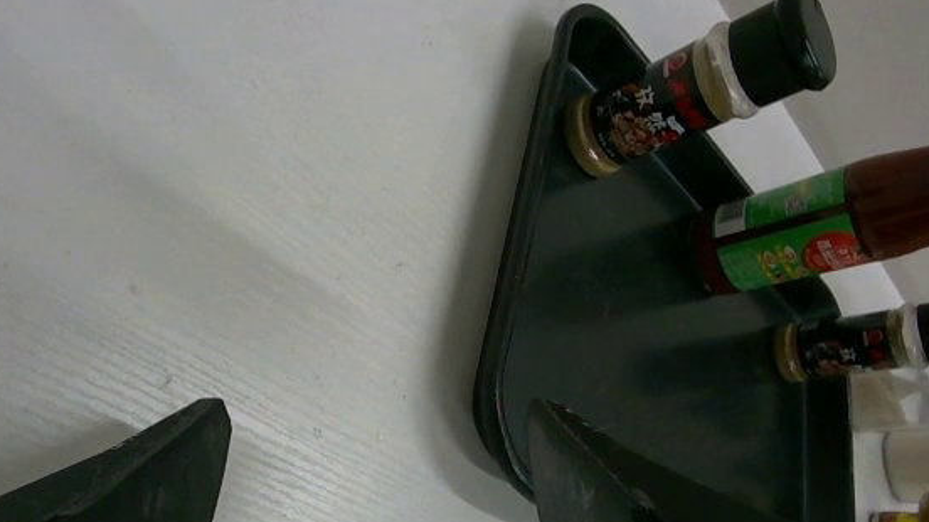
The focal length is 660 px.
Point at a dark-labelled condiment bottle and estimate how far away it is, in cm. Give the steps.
Position in the image: (753, 61)
Endpoints: (680, 49), (719, 124)
Span in the image = √((719 - 680)² + (124 - 49)²) = 85 px
True span ≈ 3.5 cm
Depth = focal length × true span / span in the image = 660 × 3.5 / 85 = 27.2 cm
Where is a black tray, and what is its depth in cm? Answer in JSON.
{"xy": [603, 327], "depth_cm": 31.0}
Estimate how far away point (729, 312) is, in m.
0.405
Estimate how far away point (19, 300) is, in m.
0.154
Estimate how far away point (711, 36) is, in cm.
26.3
